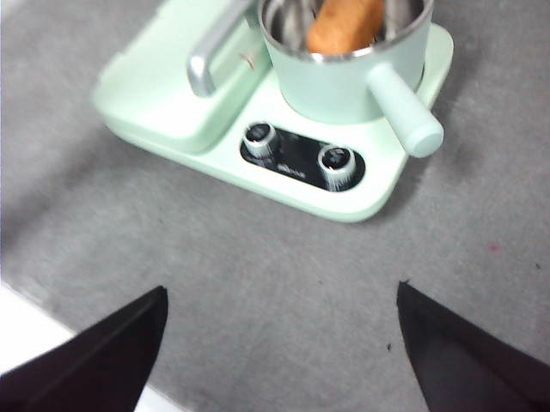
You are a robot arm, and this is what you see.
Aiming the tool tip at the potato near [345, 26] without moving forward requires 6 centimetres right and 10 centimetres up.
In the gripper's forward direction, the gap from the tips to the potato near [345, 26] measures 27 centimetres.
